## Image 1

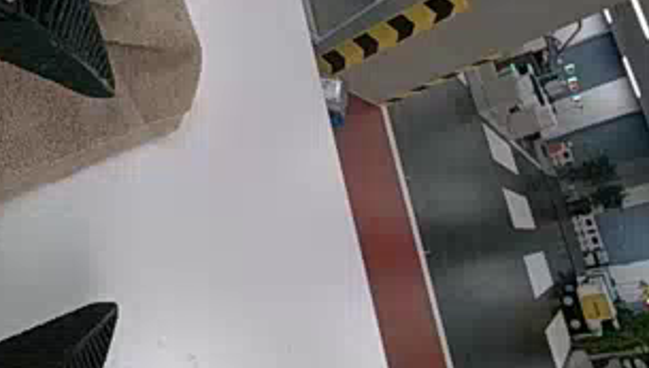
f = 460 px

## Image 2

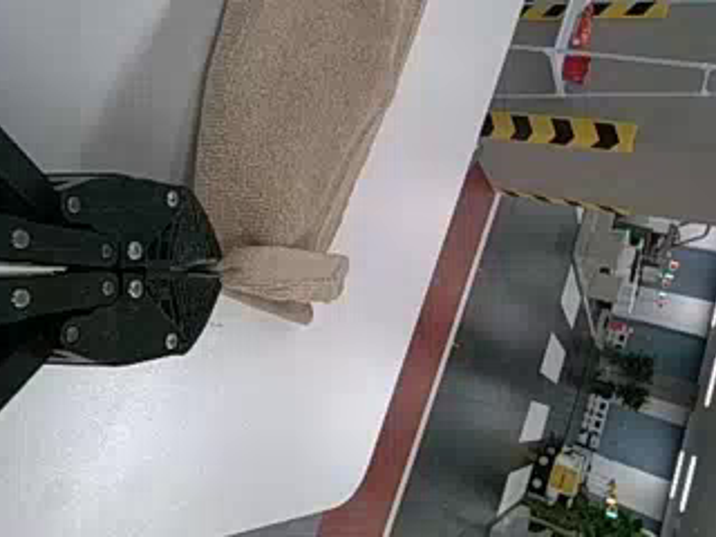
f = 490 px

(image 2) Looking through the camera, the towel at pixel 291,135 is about 0.3 m away.
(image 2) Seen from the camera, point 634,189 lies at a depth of 2.3 m.
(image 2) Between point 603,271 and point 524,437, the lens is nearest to point 524,437.
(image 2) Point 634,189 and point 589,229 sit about 4.4 m from each other.
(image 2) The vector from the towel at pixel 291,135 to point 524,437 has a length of 7.1 m.
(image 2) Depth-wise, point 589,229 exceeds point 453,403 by 2.9 m.
